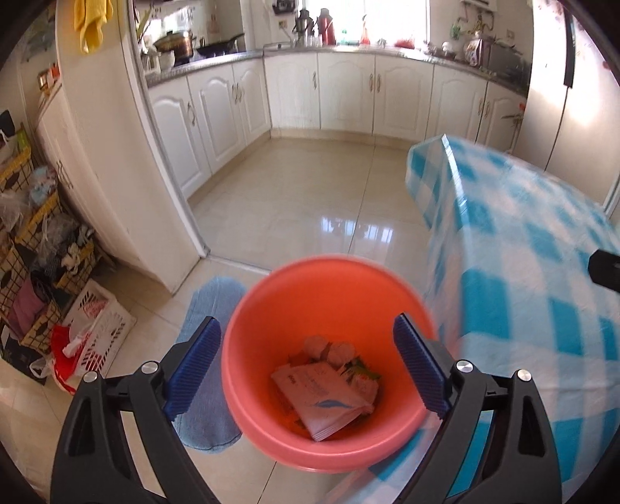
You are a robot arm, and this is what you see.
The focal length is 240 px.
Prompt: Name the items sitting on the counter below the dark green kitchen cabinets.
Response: The kitchen cabinets are white, not dark green.

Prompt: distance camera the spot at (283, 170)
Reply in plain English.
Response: The spot at (283, 170) is at a depth of 144.6cm.

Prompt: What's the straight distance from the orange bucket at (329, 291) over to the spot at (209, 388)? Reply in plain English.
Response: Going straight from the orange bucket at (329, 291) to the spot at (209, 388) covers 18.6cm.

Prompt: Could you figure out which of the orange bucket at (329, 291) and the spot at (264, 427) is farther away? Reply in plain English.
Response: Of the orange bucket at (329, 291) and the spot at (264, 427), the one with the larger depth is the orange bucket at (329, 291).

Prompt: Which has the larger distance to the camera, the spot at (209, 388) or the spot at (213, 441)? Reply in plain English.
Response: Of the spot at (209, 388) and the spot at (213, 441), the one with the larger depth is the spot at (209, 388).

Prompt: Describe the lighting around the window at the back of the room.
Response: The window is very bright and overexposed, with its light reflecting off the shiny floor.

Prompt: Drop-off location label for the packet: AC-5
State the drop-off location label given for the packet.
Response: AC-5

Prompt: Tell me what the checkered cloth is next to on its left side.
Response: The checkered cloth is next to a round orange-red plastic tub.

